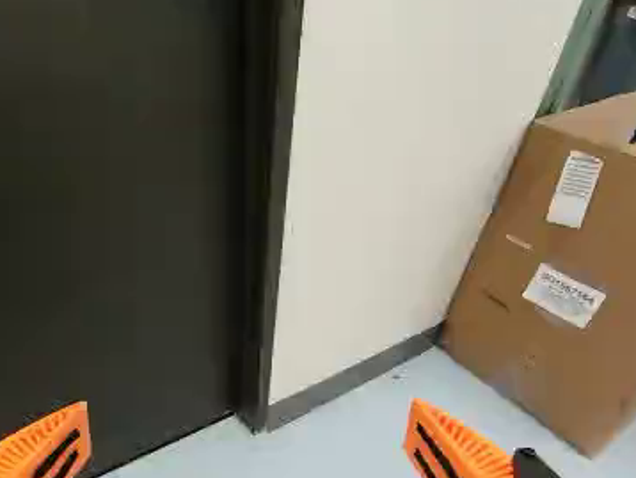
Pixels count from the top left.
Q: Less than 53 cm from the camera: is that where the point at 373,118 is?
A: No.
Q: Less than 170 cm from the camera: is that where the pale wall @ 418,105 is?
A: Yes.
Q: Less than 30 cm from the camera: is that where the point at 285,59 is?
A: No.
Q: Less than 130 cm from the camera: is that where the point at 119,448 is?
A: Yes.
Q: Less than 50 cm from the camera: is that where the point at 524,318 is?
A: No.
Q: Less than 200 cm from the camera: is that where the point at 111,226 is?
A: Yes.
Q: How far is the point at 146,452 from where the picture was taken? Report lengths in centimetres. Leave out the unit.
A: 94.5
